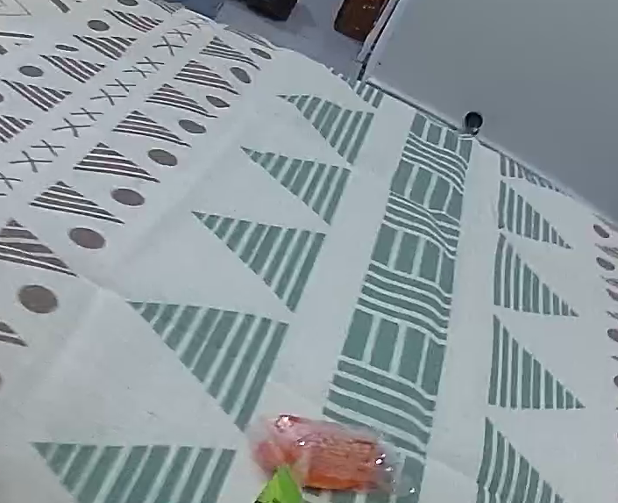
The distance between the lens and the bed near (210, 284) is thirty-one centimetres.
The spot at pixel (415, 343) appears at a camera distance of thirty-four centimetres.
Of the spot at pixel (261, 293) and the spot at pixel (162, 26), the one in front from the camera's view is the spot at pixel (261, 293).
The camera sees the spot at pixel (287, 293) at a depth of thirty-three centimetres.
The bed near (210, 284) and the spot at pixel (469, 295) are sixteen centimetres apart.
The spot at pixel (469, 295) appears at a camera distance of thirty-nine centimetres.
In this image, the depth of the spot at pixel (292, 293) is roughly thirty-three centimetres.
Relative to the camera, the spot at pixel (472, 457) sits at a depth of thirty centimetres.
